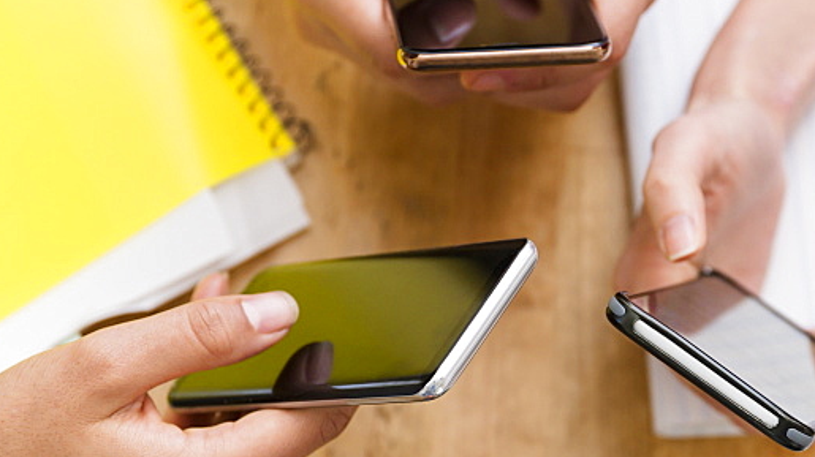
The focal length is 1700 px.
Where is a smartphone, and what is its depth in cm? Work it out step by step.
Position in the image: (371, 329)
Endpoints: (171, 402), (535, 260)
Size in the image = √((535 − 171)² + (402 − 260)²) = 391 px
Actual size ≈ 13.0 cm
Distance = focal length × actual size ÷ size in the image = 1700 × 13.0 ÷ 391 = 56.5 cm
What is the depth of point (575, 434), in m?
0.662
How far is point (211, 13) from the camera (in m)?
0.697
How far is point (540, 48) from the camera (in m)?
0.581
